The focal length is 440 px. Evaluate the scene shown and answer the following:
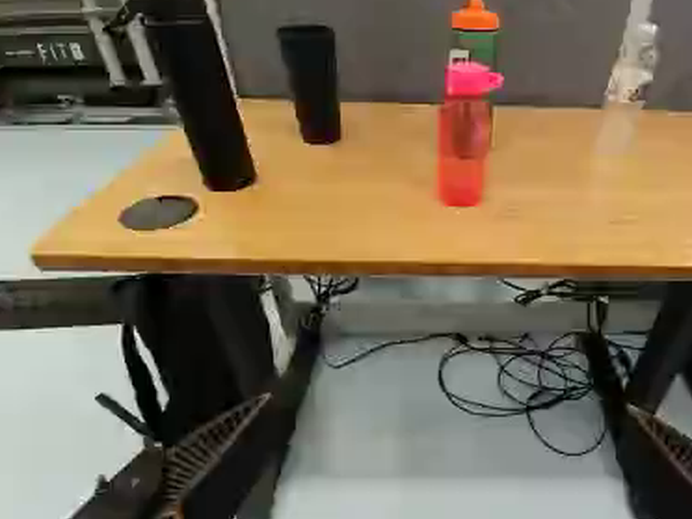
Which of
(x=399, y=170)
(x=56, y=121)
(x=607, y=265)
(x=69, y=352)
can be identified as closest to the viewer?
(x=607, y=265)

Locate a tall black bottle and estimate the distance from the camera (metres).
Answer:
(199, 92), 0.627 metres

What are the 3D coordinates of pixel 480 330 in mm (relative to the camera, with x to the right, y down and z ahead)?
(422, 221, 1334)

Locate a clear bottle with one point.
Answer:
(631,69)

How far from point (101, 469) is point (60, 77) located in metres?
2.839

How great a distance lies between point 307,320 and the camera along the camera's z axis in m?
1.388

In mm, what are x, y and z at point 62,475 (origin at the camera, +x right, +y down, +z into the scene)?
(-652, 510, 1137)

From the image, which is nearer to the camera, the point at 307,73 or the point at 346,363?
the point at 307,73

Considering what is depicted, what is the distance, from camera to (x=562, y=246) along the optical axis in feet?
1.662

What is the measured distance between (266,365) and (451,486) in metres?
0.499

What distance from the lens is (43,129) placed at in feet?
10.825

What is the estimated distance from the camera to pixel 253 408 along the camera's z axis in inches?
6.71

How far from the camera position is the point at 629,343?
1178 millimetres

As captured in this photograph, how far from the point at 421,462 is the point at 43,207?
2150 mm

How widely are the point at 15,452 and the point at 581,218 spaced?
1.396 metres

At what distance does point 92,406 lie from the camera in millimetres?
1311

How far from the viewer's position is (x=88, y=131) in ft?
10.596

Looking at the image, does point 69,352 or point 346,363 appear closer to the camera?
point 346,363

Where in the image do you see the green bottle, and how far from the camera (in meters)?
(477, 47), 0.647 meters

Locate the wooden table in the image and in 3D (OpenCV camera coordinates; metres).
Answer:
[337,235], at (-0.008, -0.029, 0.575)

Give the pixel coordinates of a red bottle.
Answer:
[462,157]

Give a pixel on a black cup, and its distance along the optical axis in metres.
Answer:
(311,84), 0.771 metres

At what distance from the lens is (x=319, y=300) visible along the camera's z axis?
136.7 centimetres
